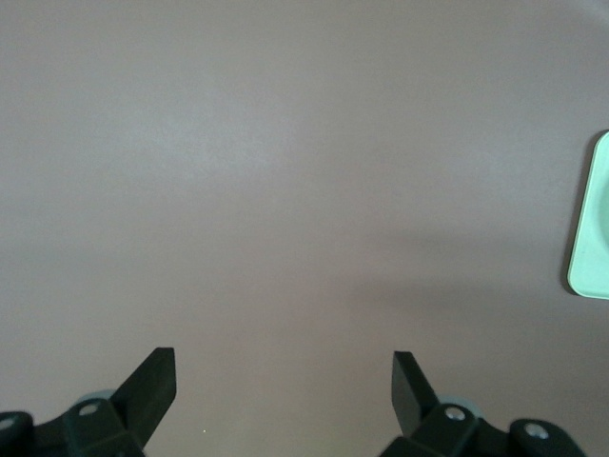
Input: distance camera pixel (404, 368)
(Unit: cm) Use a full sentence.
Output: Along the camera's viewing axis, pixel (404, 368) is 13.4 centimeters out.
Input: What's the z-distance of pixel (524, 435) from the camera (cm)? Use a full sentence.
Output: The distance from the camera to pixel (524, 435) is 9.6 centimeters.
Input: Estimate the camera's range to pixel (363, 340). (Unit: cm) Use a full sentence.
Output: Pixel (363, 340) sits 62.1 centimeters from the camera.
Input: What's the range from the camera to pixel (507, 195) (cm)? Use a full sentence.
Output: The distance between the lens and pixel (507, 195) is 58.2 centimeters.
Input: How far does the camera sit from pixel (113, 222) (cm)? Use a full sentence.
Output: The depth of pixel (113, 222) is 61.6 centimeters.
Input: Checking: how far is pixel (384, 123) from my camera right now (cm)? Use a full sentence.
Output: The depth of pixel (384, 123) is 57.7 centimeters.
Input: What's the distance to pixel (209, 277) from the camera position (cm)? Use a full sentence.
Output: Pixel (209, 277) has a depth from the camera of 62.0 centimeters.
